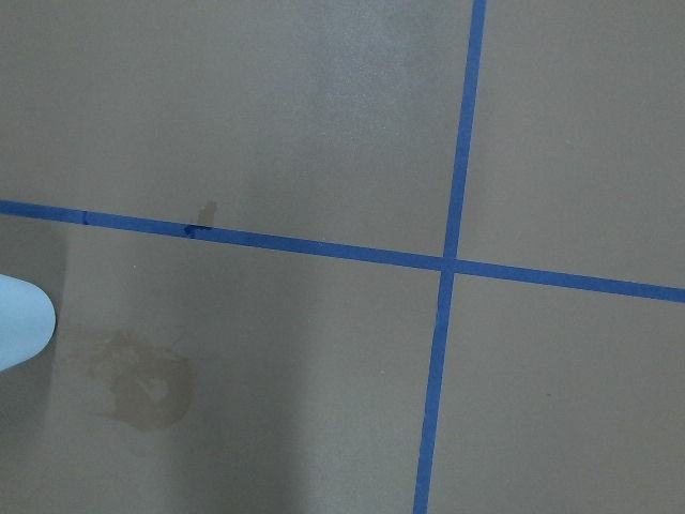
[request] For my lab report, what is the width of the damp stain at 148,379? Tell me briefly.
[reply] Side to side, the width of the damp stain at 148,379 is about 0.078 meters.
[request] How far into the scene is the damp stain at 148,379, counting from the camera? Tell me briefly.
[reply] The camera is separated from the damp stain at 148,379 by 0.352 meters.
